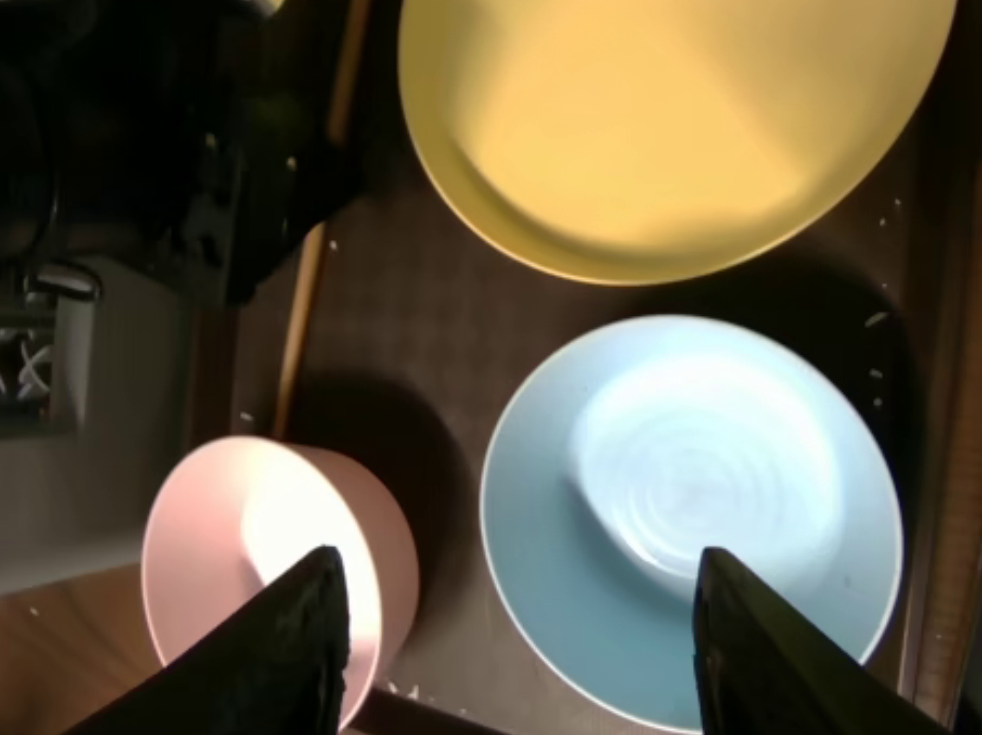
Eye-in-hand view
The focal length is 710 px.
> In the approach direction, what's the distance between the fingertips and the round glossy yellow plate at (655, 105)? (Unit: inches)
7.4in
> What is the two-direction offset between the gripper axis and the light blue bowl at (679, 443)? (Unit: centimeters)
right: 5.7cm, down: 5.8cm
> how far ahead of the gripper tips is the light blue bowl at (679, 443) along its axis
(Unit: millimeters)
136mm
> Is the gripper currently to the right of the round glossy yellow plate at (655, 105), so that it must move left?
no
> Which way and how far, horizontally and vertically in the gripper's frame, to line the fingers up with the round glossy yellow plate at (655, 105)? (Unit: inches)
right: 1.9in, up: 1.9in
